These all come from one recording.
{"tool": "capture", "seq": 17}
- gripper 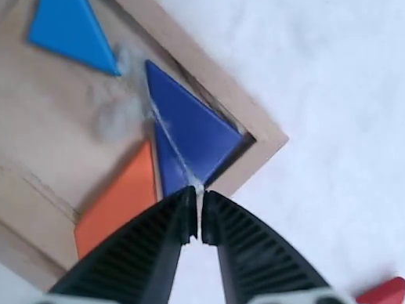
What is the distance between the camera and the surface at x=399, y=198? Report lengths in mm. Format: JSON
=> {"value_mm": 159}
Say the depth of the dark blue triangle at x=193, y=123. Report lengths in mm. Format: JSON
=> {"value_mm": 138}
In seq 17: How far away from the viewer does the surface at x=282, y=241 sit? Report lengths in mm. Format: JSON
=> {"value_mm": 98}
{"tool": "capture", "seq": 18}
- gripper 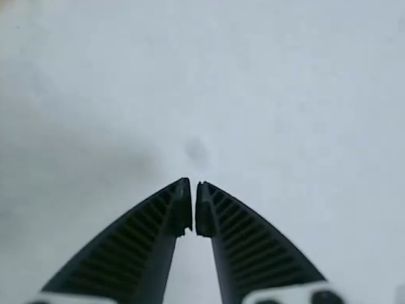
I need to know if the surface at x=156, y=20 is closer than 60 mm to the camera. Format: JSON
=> {"value": false}
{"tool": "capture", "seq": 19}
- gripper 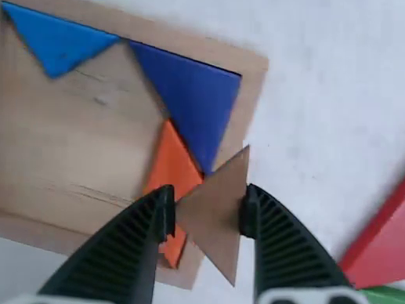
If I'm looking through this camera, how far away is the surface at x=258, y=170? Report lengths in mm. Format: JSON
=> {"value_mm": 169}
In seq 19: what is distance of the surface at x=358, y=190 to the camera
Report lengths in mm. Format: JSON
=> {"value_mm": 169}
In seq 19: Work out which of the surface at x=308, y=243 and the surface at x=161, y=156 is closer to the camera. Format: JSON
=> {"value": "surface at x=308, y=243"}
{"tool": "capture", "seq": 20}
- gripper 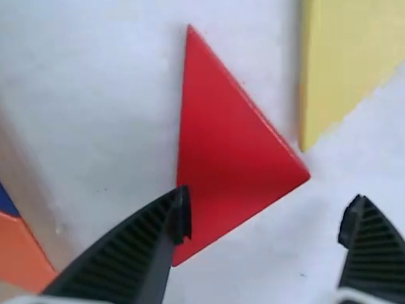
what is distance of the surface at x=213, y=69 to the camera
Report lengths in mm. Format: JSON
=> {"value_mm": 113}
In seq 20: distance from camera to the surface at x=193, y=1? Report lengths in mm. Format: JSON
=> {"value_mm": 109}
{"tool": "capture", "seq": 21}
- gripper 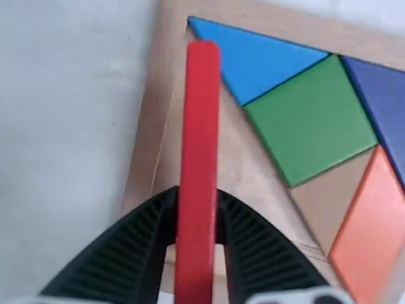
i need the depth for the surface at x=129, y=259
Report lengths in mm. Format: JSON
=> {"value_mm": 92}
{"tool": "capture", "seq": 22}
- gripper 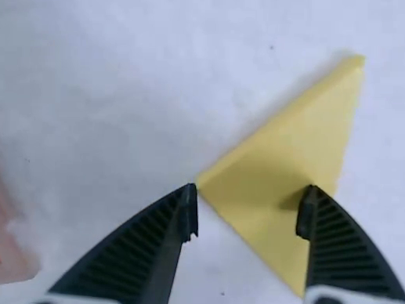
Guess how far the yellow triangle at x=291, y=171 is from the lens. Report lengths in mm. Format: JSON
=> {"value_mm": 142}
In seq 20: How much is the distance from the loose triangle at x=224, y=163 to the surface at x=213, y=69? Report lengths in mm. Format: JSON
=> {"value_mm": 34}
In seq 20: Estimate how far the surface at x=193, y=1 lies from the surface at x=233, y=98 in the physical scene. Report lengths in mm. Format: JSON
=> {"value_mm": 33}
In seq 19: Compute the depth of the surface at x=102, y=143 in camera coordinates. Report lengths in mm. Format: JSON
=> {"value_mm": 167}
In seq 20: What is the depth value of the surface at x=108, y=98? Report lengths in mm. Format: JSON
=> {"value_mm": 125}
